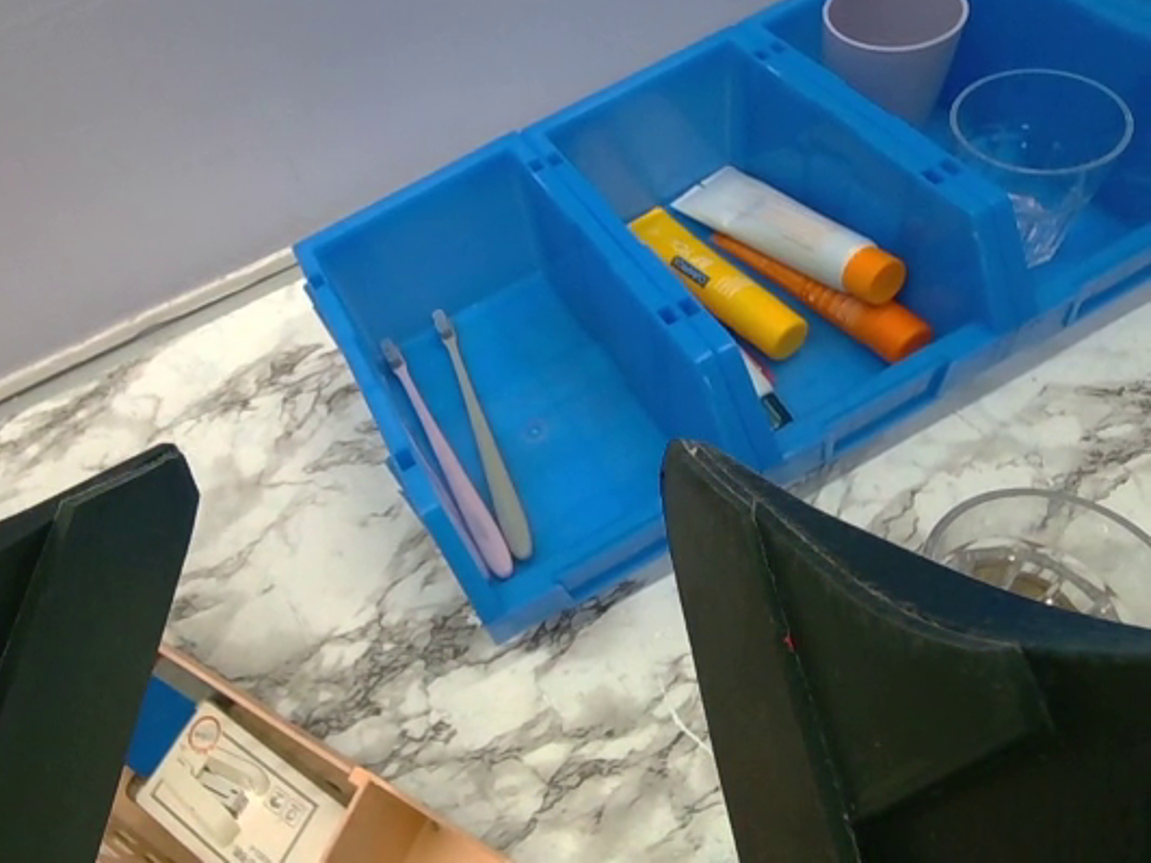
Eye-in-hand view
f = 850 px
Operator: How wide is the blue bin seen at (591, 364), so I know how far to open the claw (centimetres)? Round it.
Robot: about 16 cm
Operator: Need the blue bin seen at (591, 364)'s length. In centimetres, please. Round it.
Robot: about 25 cm
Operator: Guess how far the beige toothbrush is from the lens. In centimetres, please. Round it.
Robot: about 47 cm
